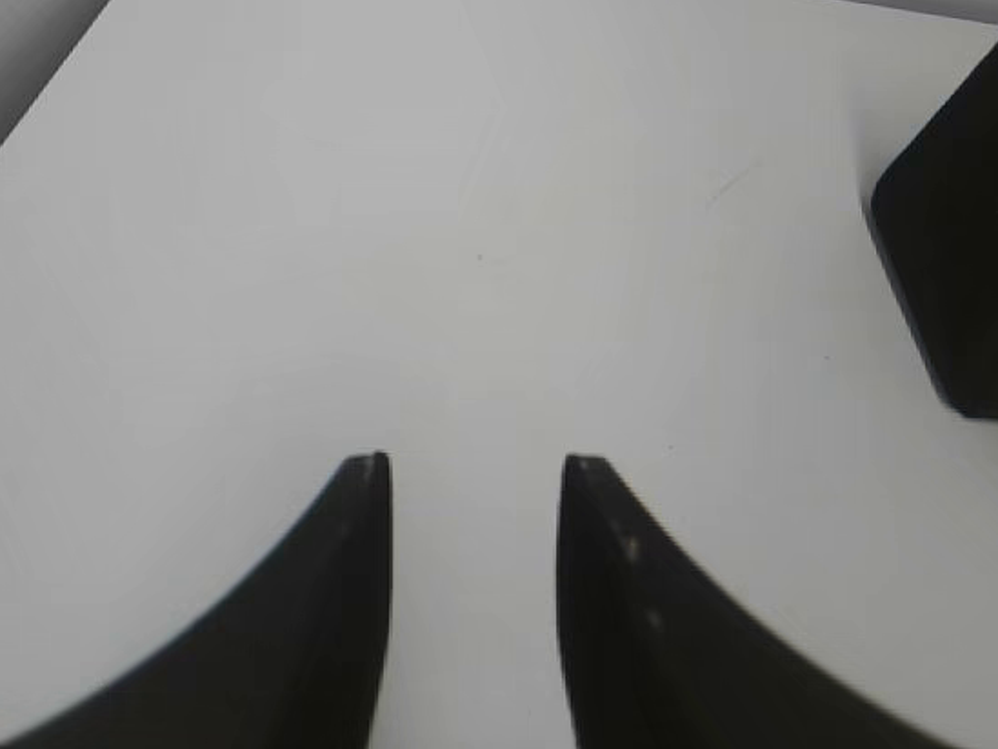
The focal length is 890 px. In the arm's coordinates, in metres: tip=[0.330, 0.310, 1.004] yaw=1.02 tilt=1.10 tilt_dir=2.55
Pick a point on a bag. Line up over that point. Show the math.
Bag: at (977, 240)
Going straight down, the gripper lands: below the picture
Offset right in the picture ≈ 0.247 m
Offset up in the picture ≈ 0.234 m
Picture right, in the arm's axes = (cos(yaw), sin(yaw)) = (cos(1.02), sin(1.02)) = (0.523, 0.852)
Picture up, in the arm's axes = (-sin(yaw), cos(yaw)) = (-0.852, 0.523)
Move = offset right * picture right + offset up * picture up = 0.247 * (0.523, 0.852) + 0.234 * (-0.852, 0.523) = (-0.070, 0.333) m
Target = tip + move = (0.330, 0.310) + (-0.070, 0.333) = (0.260, 0.643) m
Distance to move = sqrt((-0.070)^2 + 0.333^2) = 0.340 m
Lined up before the move (within 0.02 m)? 0.340 >= 0.02, so no
